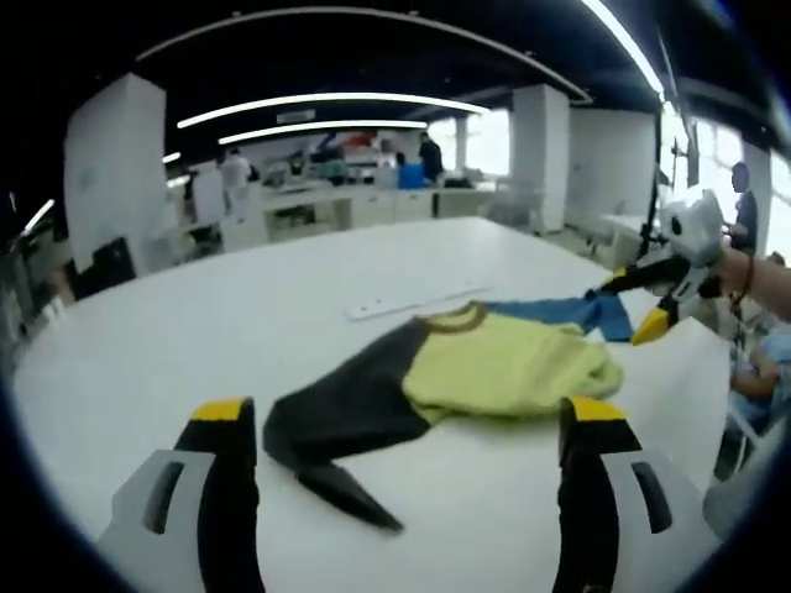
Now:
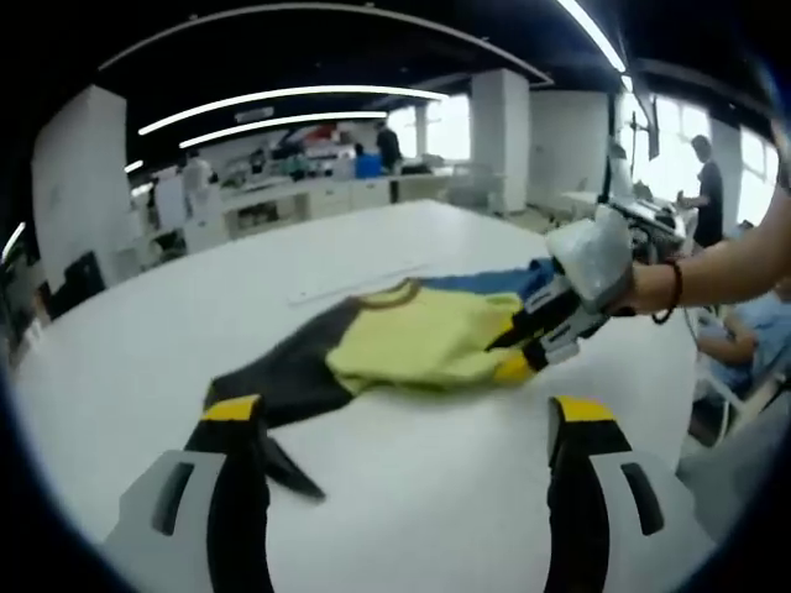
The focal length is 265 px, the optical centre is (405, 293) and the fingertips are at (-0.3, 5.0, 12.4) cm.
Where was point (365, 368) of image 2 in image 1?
[443, 397]
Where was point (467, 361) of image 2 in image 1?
[542, 392]
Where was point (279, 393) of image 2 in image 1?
[350, 419]
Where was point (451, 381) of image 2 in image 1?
[529, 412]
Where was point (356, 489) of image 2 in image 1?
[436, 522]
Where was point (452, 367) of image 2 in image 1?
[530, 398]
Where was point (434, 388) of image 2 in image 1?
[510, 419]
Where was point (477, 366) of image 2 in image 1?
[552, 397]
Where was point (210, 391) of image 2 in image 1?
[273, 411]
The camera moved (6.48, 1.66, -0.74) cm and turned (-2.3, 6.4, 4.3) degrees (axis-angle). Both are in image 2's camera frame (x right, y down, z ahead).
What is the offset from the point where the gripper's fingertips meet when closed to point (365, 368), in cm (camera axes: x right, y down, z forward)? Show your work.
Same point in image 1: (443, 397)
Lens distortion: too large to triangulate
Depth by eye ~ 29.0 cm
Right of the camera ~ -4.6 cm
Down from the camera ~ 8.5 cm
From the fingertips = (right, down, depth) - fingertips = (-4.6, 8.5, 29.0) - (-0.3, 5.0, 12.4) = (-4.3, 3.5, 16.6) cm
Between the fingers? no
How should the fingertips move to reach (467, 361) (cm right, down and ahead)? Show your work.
Same point in image 1: (542, 392)
Lens distortion: too large to triangulate
Depth by eye ~ 28.0 cm
Right of the camera ~ 6.9 cm
Down from the camera ~ 7.5 cm
From the fingertips = (right, down, depth) - fingertips = (6.9, 7.5, 28.0) - (-0.3, 5.0, 12.4) = (7.2, 2.5, 15.6) cm
Between the fingers? no
